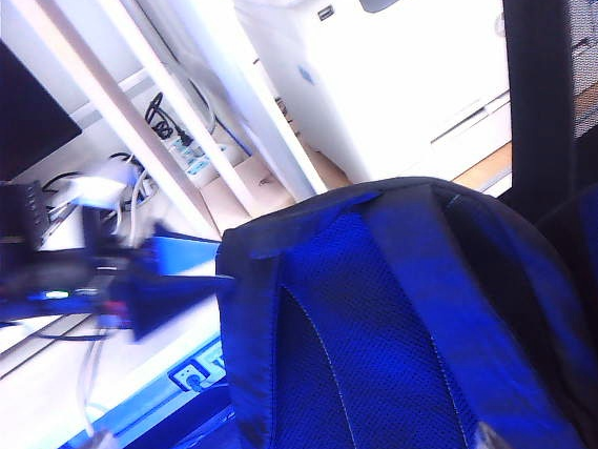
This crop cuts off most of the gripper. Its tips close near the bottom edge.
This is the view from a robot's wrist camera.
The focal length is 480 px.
Query: hmm, the backpack at (398, 351)... left of my hand or right?
A) left B) right
Result: B
